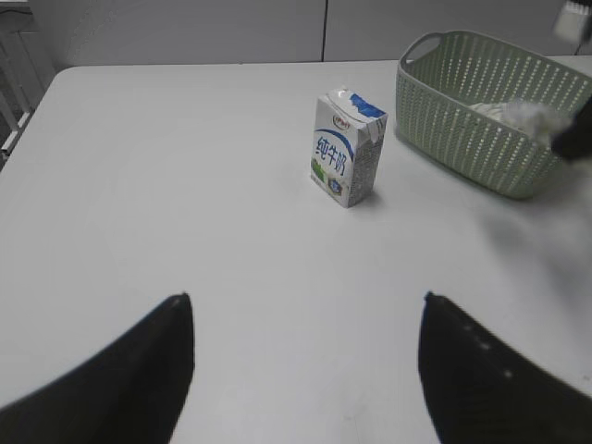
the basket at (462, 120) horizontal side vs hand - right
